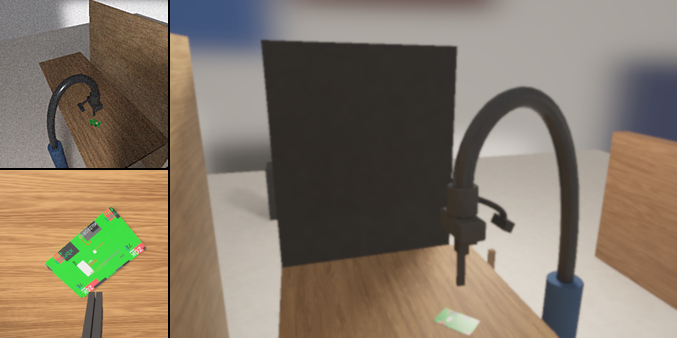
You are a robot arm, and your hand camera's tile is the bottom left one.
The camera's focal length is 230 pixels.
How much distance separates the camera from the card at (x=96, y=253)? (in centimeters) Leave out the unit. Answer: 22.1
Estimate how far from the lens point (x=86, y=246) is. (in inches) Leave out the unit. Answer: 8.6
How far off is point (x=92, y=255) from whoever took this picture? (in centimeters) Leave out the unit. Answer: 22.2
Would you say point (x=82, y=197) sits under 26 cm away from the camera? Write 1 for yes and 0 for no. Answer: 1
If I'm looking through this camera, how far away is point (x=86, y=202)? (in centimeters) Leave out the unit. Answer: 20.4
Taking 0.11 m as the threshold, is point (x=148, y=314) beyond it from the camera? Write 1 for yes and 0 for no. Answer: 1
